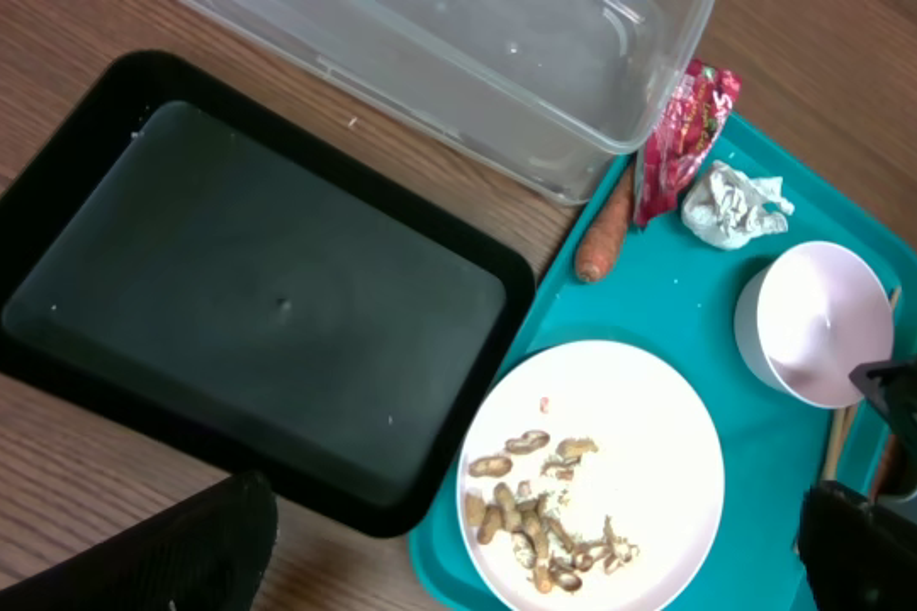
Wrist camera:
Q: If the right half of the photo were blacked out, could you still see the red wrapper?
A: no
Q: To move the red wrapper to the centre of the picture, should it be slid right or left?
A: left
